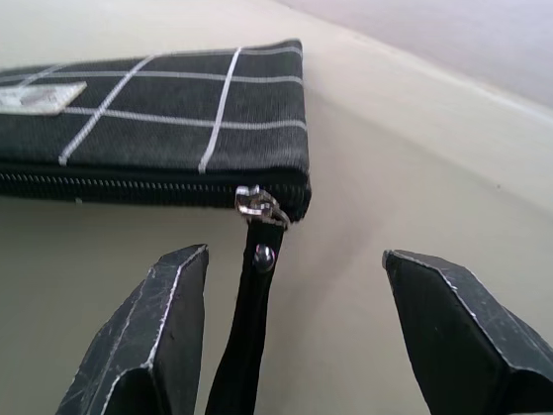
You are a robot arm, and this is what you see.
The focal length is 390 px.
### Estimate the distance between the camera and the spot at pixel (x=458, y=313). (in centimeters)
6.8 centimeters

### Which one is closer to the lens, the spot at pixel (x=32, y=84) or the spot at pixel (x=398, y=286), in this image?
The spot at pixel (x=398, y=286)

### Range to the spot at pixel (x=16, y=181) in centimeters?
11.8 centimeters

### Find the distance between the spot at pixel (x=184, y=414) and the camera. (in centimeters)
6.4 centimeters

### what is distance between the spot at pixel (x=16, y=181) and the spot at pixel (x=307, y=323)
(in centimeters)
9.9 centimeters

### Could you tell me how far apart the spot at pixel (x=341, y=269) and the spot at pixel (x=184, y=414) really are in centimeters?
7.8 centimeters

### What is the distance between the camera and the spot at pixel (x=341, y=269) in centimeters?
13.1 centimeters

